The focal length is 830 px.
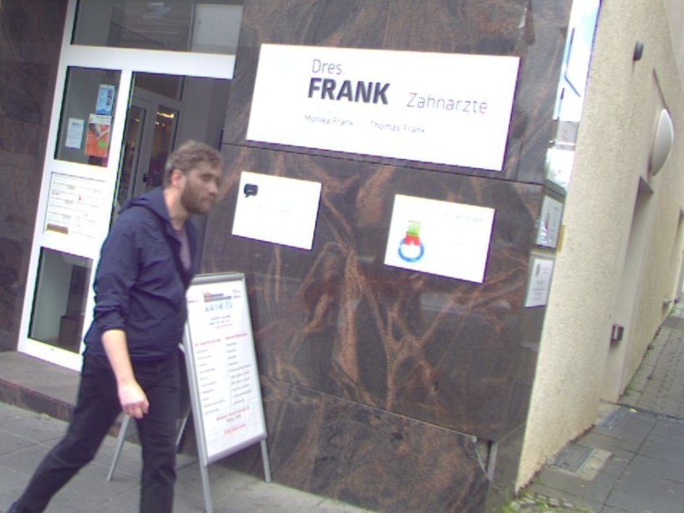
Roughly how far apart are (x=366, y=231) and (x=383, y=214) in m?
0.12

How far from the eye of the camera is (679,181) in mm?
12453

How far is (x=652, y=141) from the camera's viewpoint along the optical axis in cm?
818

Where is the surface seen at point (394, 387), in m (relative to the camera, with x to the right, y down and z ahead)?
(0.26, 0.64, 4.27)

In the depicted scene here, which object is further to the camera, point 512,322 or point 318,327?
point 318,327

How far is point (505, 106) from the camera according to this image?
4.17m

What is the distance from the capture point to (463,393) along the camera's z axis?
4141 mm

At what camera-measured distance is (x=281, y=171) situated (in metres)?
4.59

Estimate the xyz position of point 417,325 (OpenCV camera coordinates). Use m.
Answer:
(0.37, 0.33, 4.22)

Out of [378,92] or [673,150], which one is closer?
[378,92]

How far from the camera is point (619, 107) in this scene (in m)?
5.81

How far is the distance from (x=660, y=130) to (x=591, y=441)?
118 inches

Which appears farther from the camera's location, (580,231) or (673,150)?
(673,150)

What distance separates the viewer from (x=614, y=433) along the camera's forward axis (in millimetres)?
7625

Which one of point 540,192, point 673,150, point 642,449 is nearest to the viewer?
point 540,192

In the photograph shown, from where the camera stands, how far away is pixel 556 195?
4306 millimetres

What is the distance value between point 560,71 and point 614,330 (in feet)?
14.0

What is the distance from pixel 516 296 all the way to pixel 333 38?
1.62 metres

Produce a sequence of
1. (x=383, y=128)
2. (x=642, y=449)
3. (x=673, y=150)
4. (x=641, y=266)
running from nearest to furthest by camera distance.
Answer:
(x=383, y=128) → (x=642, y=449) → (x=673, y=150) → (x=641, y=266)

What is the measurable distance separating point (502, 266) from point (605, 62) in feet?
5.36

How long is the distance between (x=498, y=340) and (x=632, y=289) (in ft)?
19.0

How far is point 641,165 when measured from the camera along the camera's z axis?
759 cm

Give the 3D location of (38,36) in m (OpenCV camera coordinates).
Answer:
(-2.23, -1.56, 5.81)
